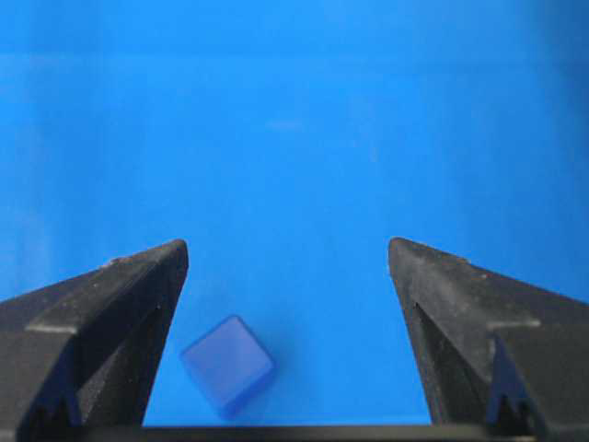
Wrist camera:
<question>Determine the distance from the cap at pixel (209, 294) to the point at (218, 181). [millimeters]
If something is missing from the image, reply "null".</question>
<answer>null</answer>
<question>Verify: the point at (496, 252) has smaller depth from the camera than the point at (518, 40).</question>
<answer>yes</answer>
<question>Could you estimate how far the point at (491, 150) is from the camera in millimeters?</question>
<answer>443</answer>
